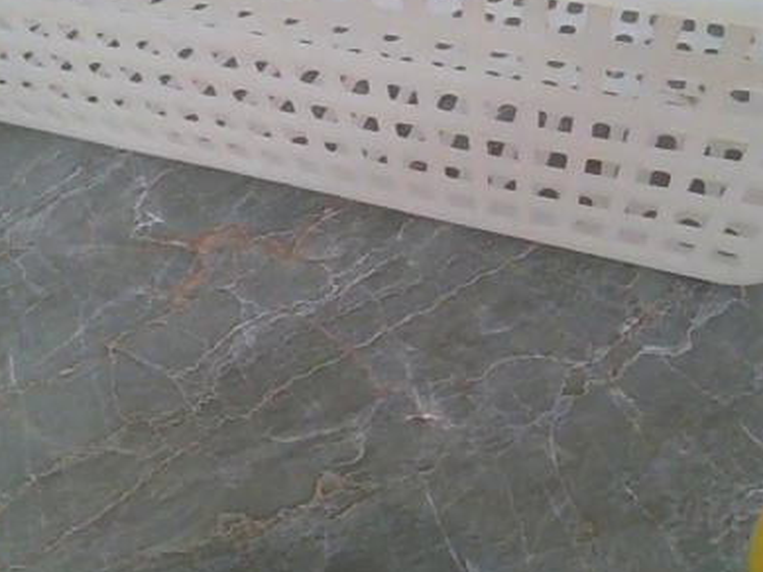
Only counting the approach direction, the white perforated plastic basket seen at x=356, y=40 is forward of the fingertip plane by 86 mm.
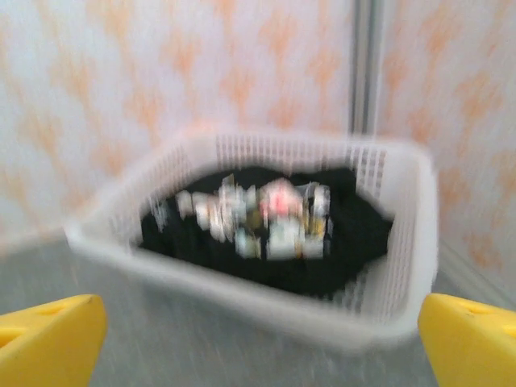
Only counting the approach direction, the basket seen at x=403, y=275 is forward of the fingertip plane by 133 mm.
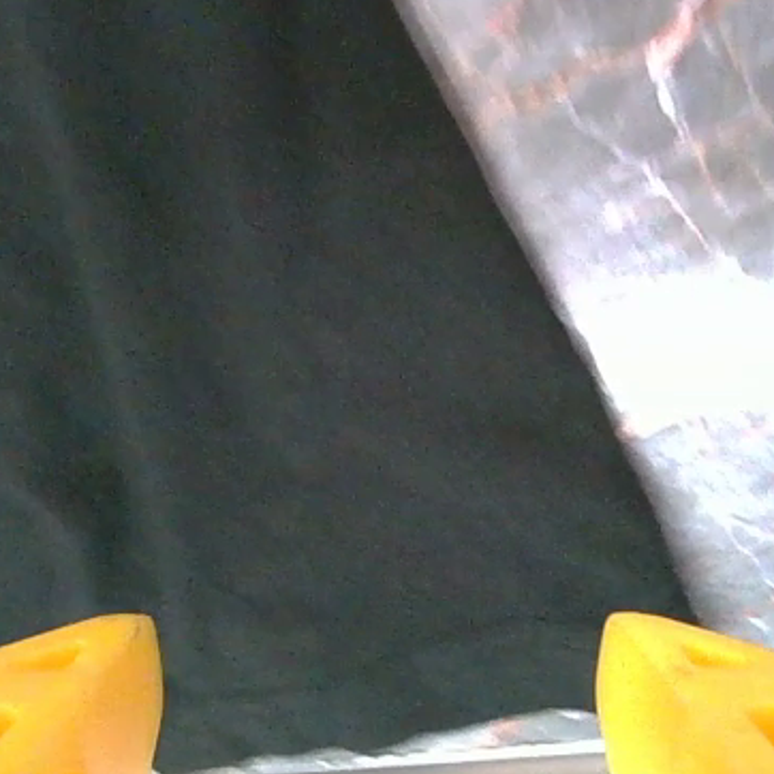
Only counting the approach direction, the cloth seen at x=176, y=259 is forward of the fingertip plane by 95 mm.
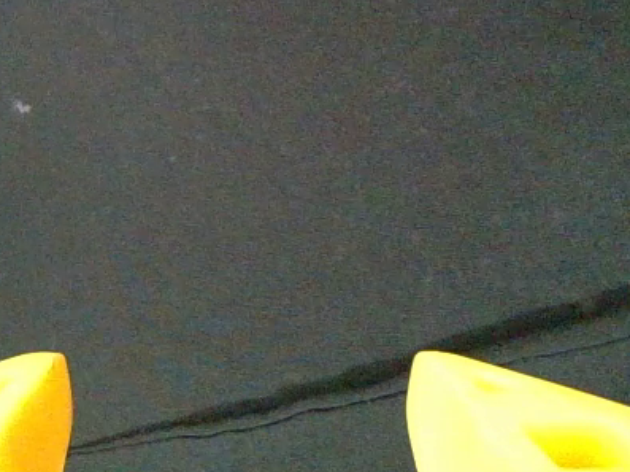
Only counting the approach direction, the cloth seen at x=278, y=89 is forward of the fingertip plane by 113 mm.
